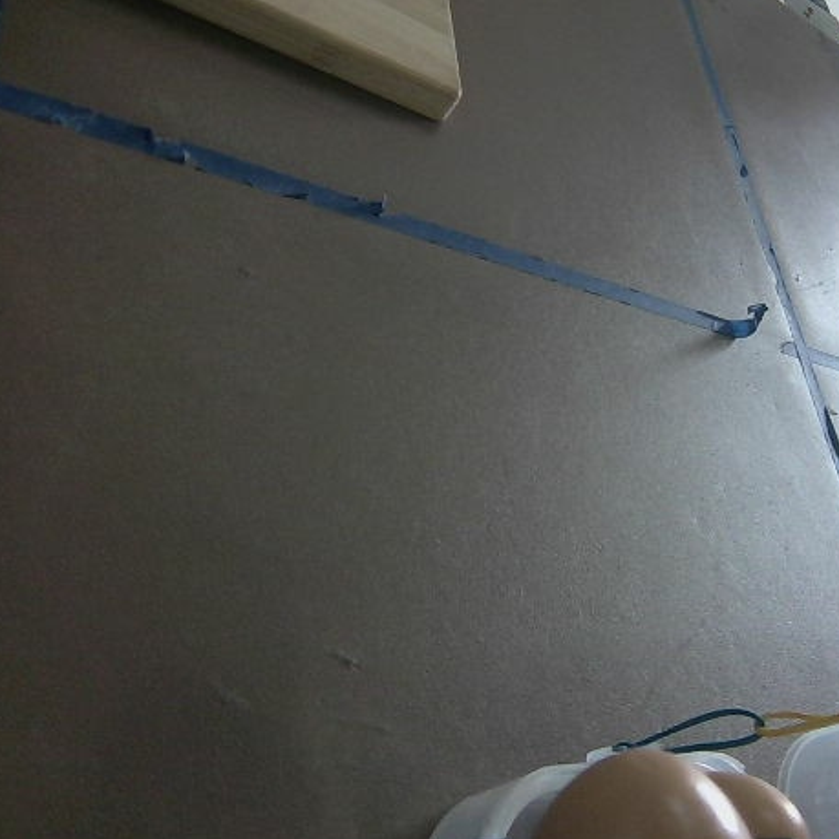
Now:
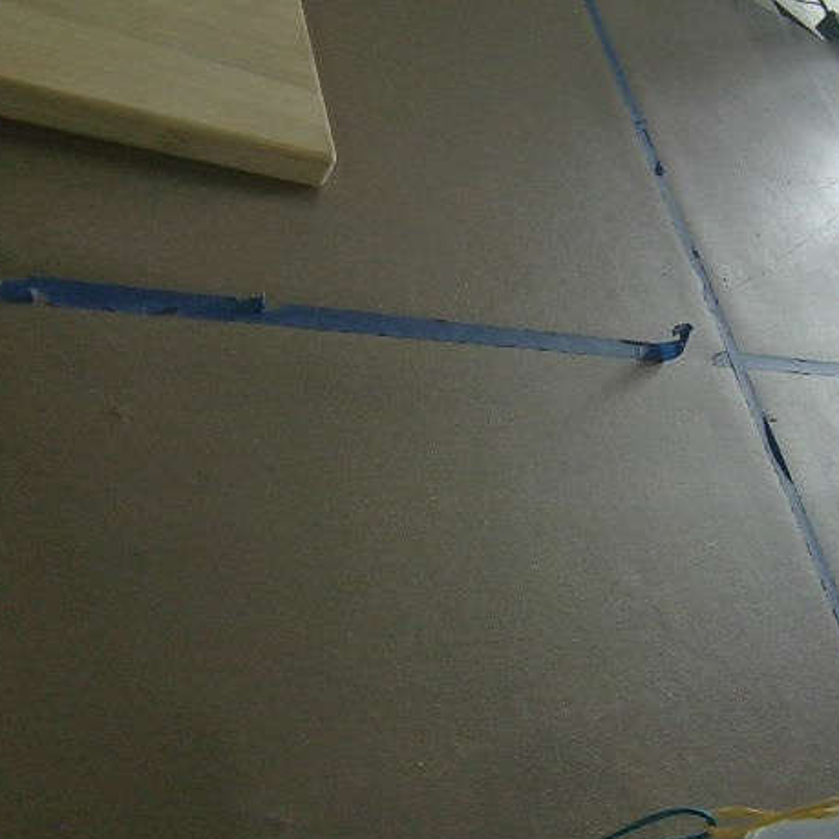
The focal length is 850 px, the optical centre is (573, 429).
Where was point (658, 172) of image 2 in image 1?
[743, 174]
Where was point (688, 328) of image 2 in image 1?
[762, 308]
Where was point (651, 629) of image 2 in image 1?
[705, 572]
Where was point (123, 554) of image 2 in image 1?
[238, 392]
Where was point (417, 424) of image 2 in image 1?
[506, 342]
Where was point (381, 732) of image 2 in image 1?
[450, 601]
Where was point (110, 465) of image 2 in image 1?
[235, 313]
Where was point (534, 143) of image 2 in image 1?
[631, 125]
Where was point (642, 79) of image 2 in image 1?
[733, 91]
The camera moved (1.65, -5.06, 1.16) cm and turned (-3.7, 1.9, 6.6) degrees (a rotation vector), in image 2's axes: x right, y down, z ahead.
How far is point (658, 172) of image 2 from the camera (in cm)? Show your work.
In image 1: (743, 174)
Lens distortion: small
Corrected for the turn = (743, 174) rotated by (3.7, -1.9, -6.6) degrees = (683, 98)
Parallax in y = 98 - 172 = -74 px
Pixels from centre = 98 - 429 = -331 px
Depth = (focal length * move down - pixels from centre * move ahead) / parallax = (850 * (-5.06) - (-331) * 1.16) / (-74) = (-4301 - (-383.96)) / (-74) = -3917.04 / (-74) = 52.9 cm
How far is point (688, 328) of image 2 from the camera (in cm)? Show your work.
In image 1: (762, 308)
Lens distortion: small
Corrected for the turn = (762, 308) rotated by (3.7, -1.9, -6.6) degrees = (716, 233)
Parallax in y = 233 - 328 = -95 px
Pixels from centre = 233 - 429 = -196 px
Depth = (focal length * move down - pixels from centre * move ahead) / parallax = (850 * (-5.06) - (-196) * 1.16) / (-95) = (-4301 - (-227.36)) / (-95) = -4073.64 / (-95) = 42.9 cm
